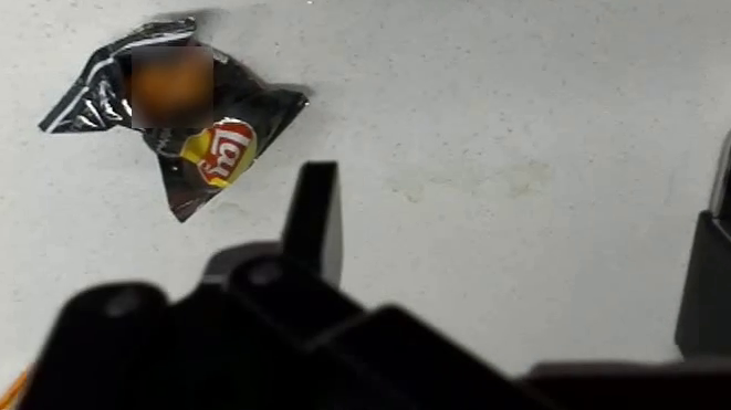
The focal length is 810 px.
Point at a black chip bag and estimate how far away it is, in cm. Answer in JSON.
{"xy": [164, 87], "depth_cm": 51.7}
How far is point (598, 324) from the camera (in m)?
0.765
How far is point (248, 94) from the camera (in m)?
0.554
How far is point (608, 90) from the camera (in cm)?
63.2
